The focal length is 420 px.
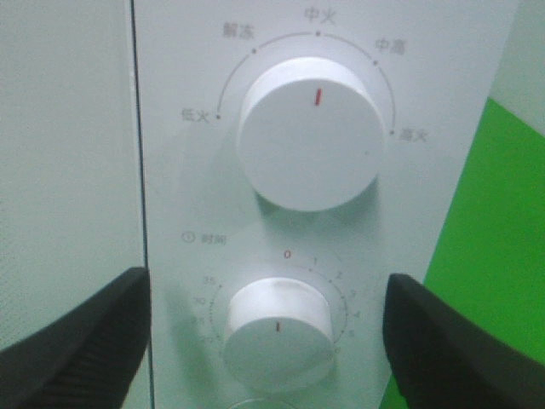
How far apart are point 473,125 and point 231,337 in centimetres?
9.4

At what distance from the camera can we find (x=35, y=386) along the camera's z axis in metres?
0.07

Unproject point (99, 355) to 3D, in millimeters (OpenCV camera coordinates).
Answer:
(-32, 30, 79)

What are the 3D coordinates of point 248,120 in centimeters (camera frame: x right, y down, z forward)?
(-0.6, -1.6, 10.0)

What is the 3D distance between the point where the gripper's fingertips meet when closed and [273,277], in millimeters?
26

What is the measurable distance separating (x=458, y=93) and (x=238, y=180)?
0.06 meters

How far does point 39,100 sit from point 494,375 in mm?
119

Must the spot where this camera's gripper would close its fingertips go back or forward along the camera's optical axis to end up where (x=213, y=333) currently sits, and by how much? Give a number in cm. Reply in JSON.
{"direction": "forward", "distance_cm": 3.5}

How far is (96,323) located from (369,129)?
0.237 ft

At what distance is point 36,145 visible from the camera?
119mm

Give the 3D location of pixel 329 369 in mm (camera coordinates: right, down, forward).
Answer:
(19, 59, 140)

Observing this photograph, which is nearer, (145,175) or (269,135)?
(269,135)

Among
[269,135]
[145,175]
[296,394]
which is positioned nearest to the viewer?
[269,135]

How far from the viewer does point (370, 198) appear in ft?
0.42

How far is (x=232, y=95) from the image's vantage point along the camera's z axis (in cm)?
11.2

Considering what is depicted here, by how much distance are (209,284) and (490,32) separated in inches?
4.26

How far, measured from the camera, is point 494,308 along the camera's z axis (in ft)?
1.04

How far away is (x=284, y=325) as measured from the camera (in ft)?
0.43

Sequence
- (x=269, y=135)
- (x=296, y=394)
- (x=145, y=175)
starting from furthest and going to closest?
1. (x=296, y=394)
2. (x=145, y=175)
3. (x=269, y=135)

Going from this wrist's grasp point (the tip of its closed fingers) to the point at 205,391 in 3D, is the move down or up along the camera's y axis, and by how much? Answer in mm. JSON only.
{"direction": "down", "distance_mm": 39}

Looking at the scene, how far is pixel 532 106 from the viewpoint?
0.68 m

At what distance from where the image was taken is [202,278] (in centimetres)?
14.0

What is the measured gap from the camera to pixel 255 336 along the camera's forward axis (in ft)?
0.43

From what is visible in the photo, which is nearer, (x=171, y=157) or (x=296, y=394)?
(x=171, y=157)

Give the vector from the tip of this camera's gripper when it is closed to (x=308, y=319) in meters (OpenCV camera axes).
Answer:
(0.006, 0.001, 0.016)

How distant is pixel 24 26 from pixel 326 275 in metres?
0.11

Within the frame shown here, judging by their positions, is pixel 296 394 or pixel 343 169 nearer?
pixel 343 169
